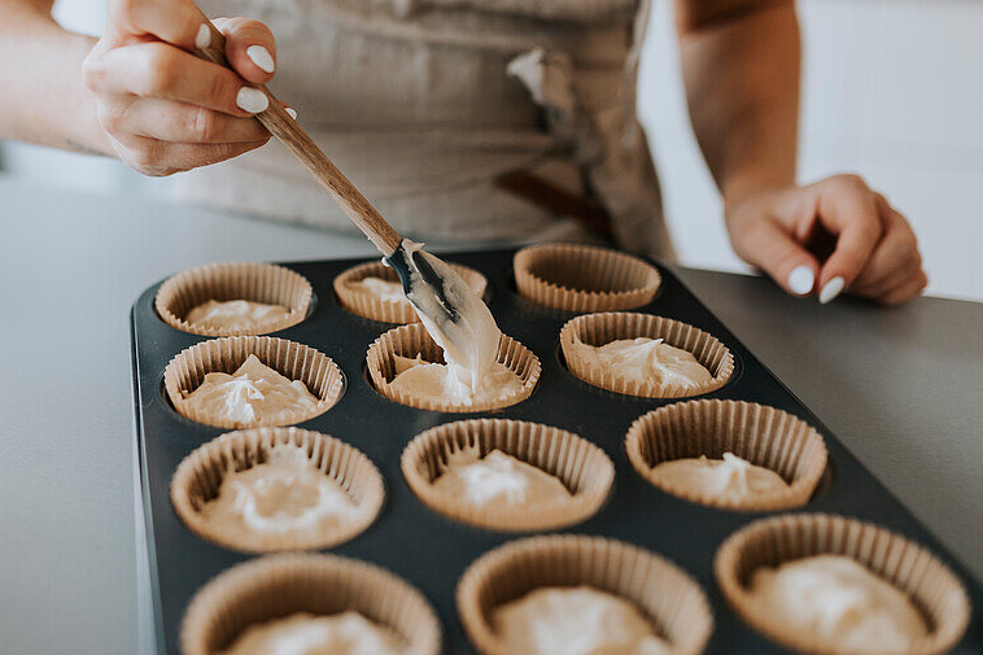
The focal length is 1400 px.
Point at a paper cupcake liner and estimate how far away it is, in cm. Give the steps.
Position in the image: (313, 598)
Edge pixels: (182, 627), (438, 627)
Apparent size = 438 - 182 = 256 px
Actual size ≈ 7.3 cm
Depth = focal length · actual size / apparent size = 1400 · 7.3 / 256 = 39.9 cm
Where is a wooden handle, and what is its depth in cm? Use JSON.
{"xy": [296, 138], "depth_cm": 49.0}
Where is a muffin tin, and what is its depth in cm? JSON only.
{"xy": [453, 549], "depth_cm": 41.4}
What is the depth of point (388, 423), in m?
0.473
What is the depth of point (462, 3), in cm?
64.8
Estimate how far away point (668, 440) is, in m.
0.485
